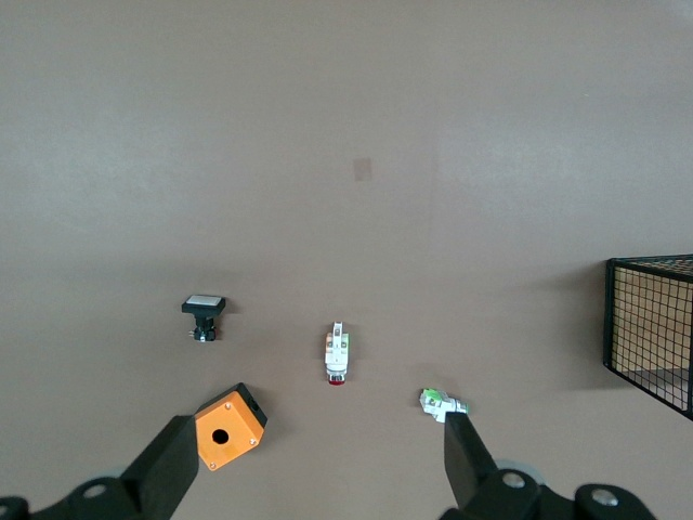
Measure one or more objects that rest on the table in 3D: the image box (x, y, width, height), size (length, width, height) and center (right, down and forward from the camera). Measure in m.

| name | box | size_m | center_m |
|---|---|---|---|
| black plastic device | [182, 295, 44, 47] | [0.061, 0.052, 0.033] | [-0.192, 0.080, 0.574] |
| white toy vehicle | [325, 322, 24, 64] | [0.080, 0.030, 0.036] | [-0.013, 0.127, 0.577] |

